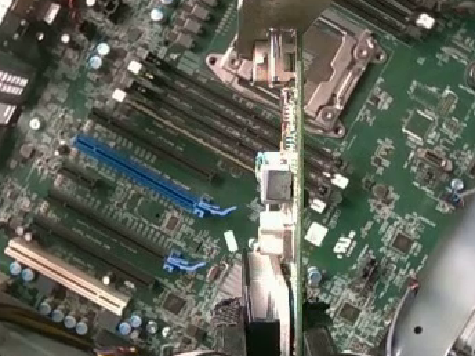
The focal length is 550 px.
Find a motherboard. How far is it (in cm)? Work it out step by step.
Position in the image: (120, 210)
Endpoints: (47, 34), (429, 254)
Apparent span = √((429 - 47)² + (254 - 34)²) = 441 px
Real span ≈ 29.0 cm
Distance = focal length × real span / apparent span = 550 × 29.0 / 441 = 36.2 cm
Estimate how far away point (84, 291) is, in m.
0.35
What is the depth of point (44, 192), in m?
0.36
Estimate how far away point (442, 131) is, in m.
0.36
